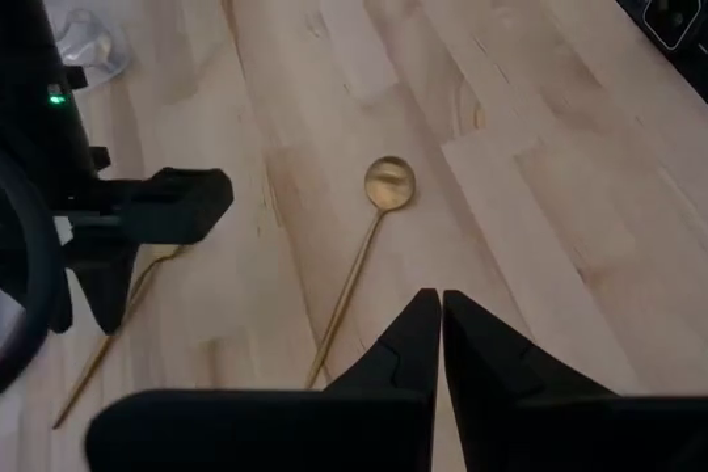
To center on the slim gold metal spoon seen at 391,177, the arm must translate left.
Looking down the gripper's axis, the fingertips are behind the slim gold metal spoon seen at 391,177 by twenty-two centimetres.
